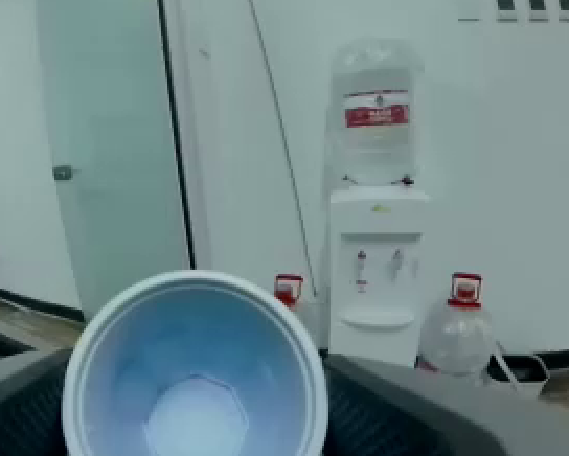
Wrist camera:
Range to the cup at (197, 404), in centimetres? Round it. 10 centimetres
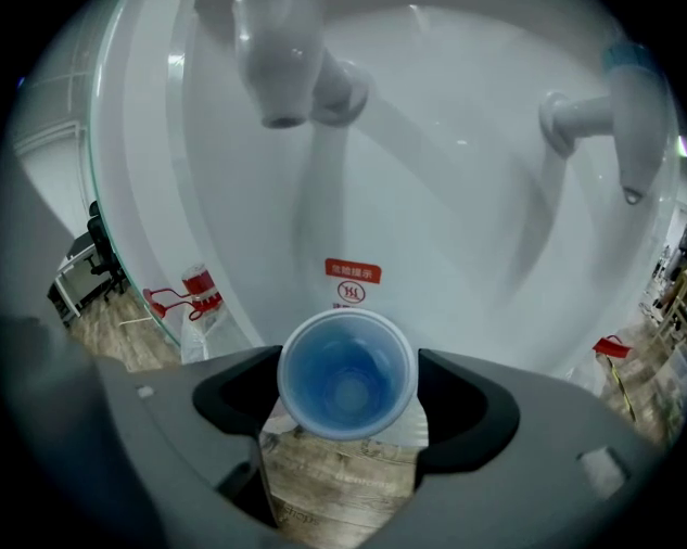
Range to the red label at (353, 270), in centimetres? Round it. 9 centimetres
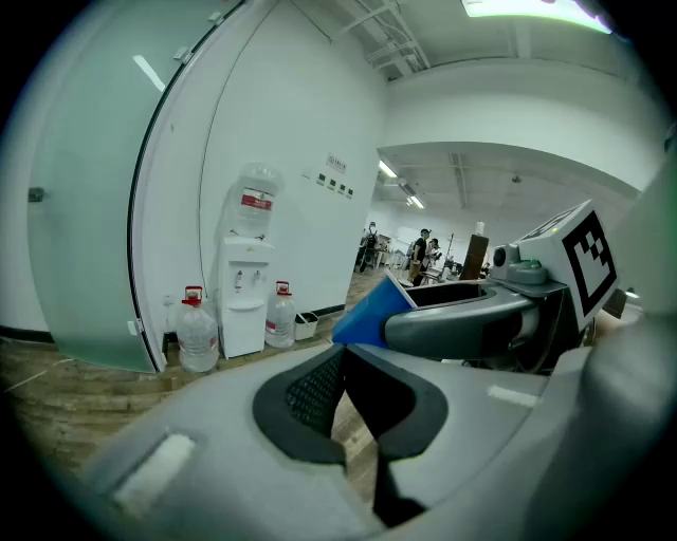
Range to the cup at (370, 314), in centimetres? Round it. 11 centimetres
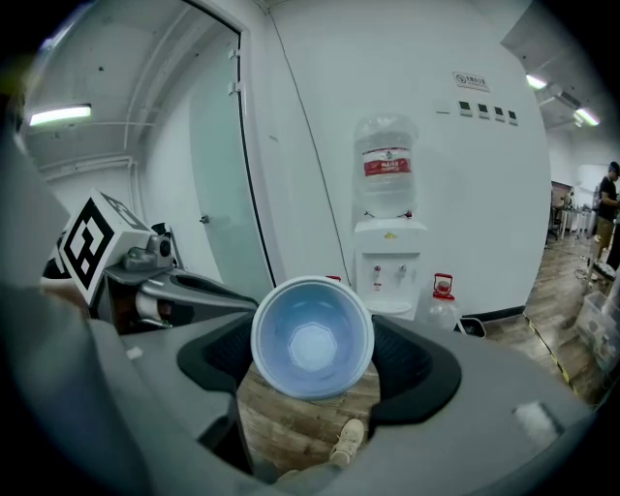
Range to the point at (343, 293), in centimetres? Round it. 9 centimetres
